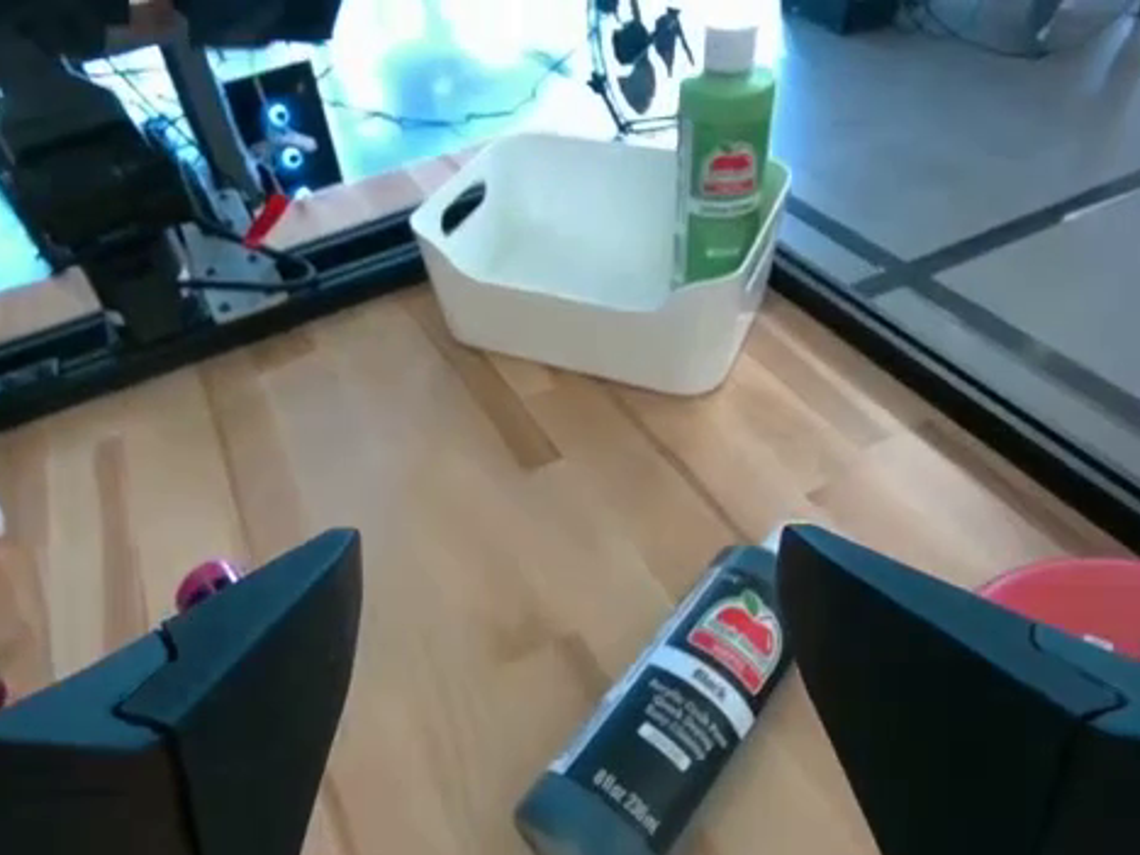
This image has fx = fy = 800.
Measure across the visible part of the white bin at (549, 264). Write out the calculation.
Physical size ~ 19.5 cm
Edges: (419, 240), (765, 282)
Apparent size = sqrt((765 - 419)**2 + (282 - 240)**2) = 349 px
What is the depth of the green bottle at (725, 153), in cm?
41.8
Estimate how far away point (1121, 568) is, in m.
0.306
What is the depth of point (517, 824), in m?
0.261
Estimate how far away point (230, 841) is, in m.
0.067
